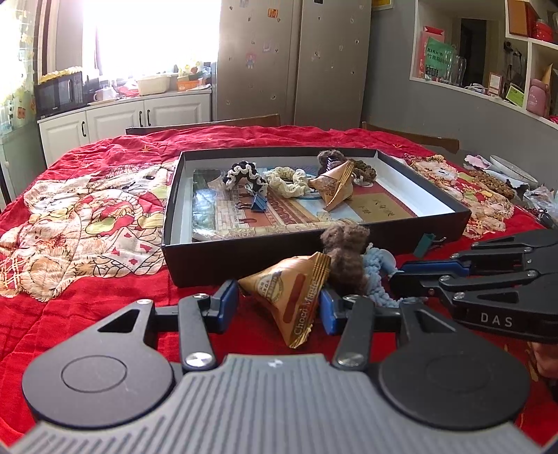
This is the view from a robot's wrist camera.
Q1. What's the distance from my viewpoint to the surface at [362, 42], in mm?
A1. About 1253 millimeters.

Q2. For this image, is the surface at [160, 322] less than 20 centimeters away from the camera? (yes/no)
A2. Yes.

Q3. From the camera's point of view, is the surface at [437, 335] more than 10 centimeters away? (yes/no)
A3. No.

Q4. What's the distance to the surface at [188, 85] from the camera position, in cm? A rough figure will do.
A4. About 158 centimeters.

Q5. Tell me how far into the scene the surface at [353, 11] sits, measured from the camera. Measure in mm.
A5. About 1125 millimeters.

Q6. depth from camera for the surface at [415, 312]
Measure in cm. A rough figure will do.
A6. About 8 centimeters.

